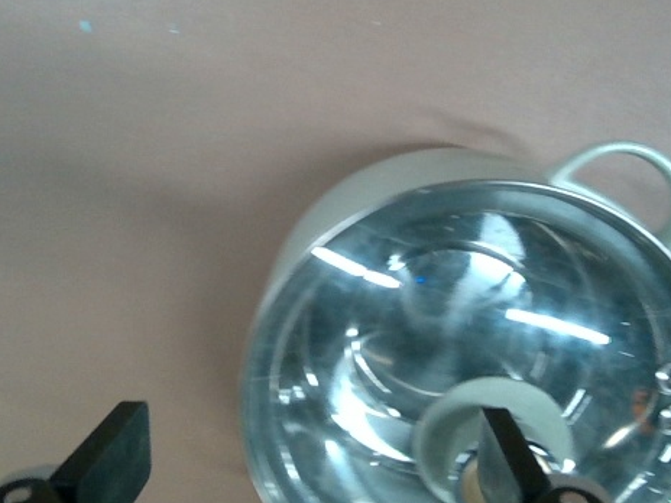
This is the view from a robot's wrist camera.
the pot at [360, 201] left/right of gripper	right
the pot at [360, 201] approach-axis distance ahead of gripper	11.3cm
